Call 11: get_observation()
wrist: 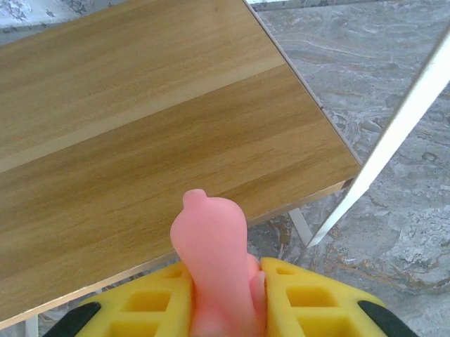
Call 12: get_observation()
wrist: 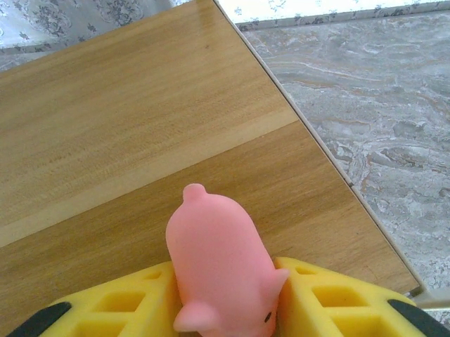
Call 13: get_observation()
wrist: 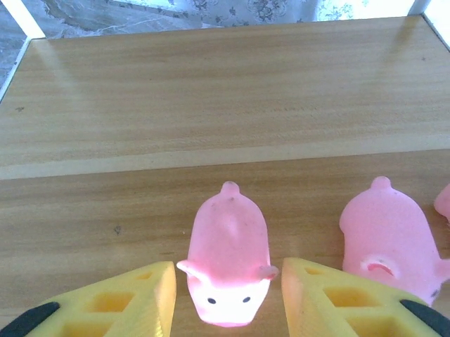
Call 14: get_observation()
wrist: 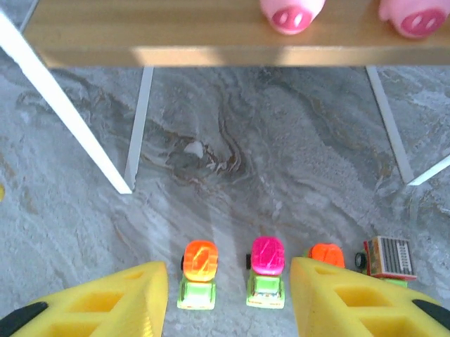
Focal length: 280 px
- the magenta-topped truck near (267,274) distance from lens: 0.205m
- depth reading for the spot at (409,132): 0.305m
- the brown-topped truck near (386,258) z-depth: 0.206m
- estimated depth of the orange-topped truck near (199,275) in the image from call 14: 0.201m
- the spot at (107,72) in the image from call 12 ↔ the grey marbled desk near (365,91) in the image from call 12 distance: 0.295m
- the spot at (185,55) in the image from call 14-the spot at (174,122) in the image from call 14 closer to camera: the spot at (185,55) in the image from call 14
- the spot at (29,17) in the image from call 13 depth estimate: 0.188m
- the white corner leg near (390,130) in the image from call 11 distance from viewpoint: 0.084m
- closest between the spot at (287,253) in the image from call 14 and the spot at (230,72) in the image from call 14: the spot at (287,253) in the image from call 14
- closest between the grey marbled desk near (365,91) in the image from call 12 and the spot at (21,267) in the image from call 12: the spot at (21,267) in the image from call 12
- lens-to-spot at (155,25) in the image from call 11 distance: 0.192m
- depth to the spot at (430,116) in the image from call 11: 0.311m
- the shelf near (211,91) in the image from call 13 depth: 0.167m
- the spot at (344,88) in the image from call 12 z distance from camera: 0.335m
